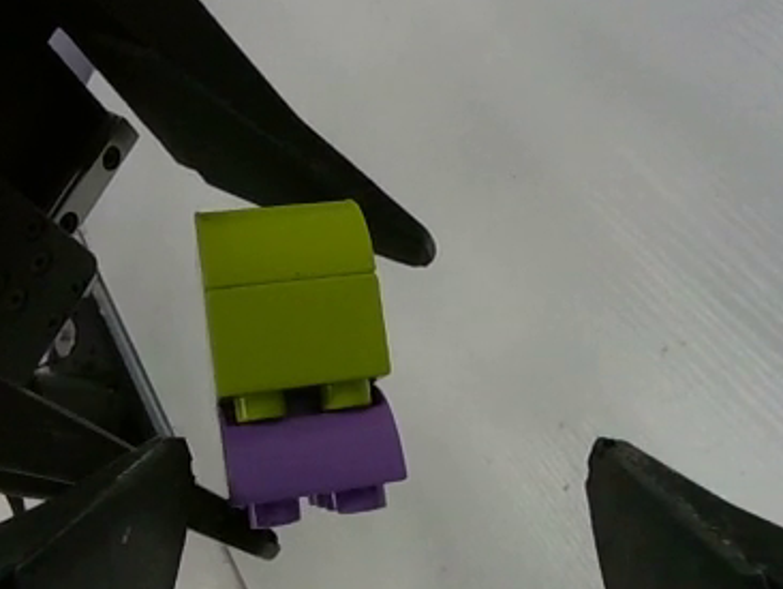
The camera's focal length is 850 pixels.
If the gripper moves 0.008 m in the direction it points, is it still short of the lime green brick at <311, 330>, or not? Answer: Yes
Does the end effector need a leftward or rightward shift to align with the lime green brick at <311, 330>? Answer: Left
